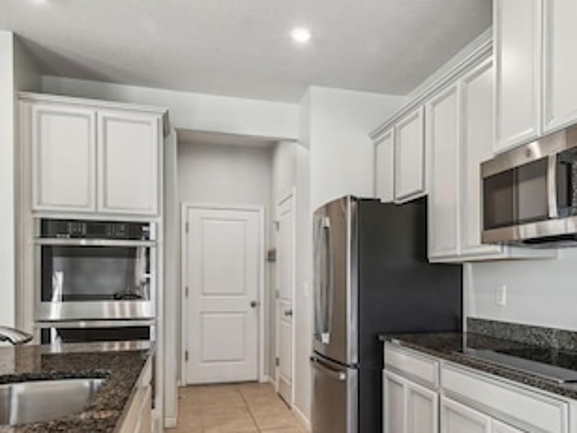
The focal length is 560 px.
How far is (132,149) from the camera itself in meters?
4.15

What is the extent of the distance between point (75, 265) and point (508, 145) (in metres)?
2.97

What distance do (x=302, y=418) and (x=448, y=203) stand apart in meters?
2.30

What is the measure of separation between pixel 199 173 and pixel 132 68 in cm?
208

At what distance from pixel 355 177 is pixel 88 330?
88.4 inches

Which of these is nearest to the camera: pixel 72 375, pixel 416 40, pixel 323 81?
pixel 72 375

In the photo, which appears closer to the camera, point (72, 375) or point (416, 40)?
point (72, 375)

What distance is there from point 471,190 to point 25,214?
2.86 meters

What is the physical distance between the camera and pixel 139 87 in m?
4.73

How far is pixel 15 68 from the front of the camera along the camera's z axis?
3.90 metres

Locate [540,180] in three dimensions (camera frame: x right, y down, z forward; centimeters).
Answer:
(99, -14, 212)

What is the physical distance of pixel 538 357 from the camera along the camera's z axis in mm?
2316

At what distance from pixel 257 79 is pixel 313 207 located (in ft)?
3.41

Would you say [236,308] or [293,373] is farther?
[236,308]

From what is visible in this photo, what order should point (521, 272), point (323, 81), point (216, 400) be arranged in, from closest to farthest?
point (521, 272), point (323, 81), point (216, 400)

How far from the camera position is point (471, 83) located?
9.75 feet

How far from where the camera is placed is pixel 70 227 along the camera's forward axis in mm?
3984

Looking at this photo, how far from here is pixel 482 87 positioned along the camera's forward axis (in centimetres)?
286

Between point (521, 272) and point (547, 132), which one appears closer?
point (547, 132)

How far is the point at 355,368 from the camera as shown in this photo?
3.29 m

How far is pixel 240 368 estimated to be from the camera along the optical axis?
6.23 meters

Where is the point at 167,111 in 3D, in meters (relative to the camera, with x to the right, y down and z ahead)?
(-0.84, -0.73, 4.26)

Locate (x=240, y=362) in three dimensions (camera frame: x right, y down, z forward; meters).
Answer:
(-0.52, 1.65, 6.24)
